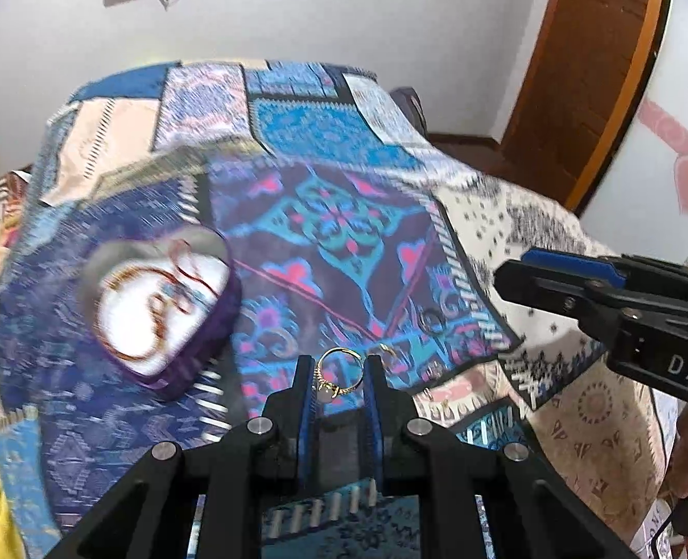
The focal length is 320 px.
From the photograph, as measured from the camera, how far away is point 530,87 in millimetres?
1490

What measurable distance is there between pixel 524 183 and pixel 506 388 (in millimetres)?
2047

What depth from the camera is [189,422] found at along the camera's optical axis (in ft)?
0.447

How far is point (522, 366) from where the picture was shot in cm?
19.8

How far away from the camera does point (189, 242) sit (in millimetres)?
177

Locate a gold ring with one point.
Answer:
(339,373)

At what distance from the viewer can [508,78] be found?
62.49 inches

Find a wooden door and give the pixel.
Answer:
(593,58)

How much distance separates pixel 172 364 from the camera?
130 millimetres

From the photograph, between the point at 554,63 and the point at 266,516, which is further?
the point at 554,63

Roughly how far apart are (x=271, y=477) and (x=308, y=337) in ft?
0.411

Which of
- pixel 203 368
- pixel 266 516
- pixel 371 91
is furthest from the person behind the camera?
pixel 371 91

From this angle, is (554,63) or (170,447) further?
(554,63)

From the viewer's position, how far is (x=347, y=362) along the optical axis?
183mm

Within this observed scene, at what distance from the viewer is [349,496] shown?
0.421ft

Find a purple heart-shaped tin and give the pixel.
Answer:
(170,310)

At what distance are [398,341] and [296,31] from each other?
1412 mm

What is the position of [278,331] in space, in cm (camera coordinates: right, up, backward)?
(-4.0, -3.1, -18.6)

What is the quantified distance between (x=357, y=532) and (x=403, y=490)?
0.268 feet

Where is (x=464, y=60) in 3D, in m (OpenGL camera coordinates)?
(0.696, 1.266, -1.405)
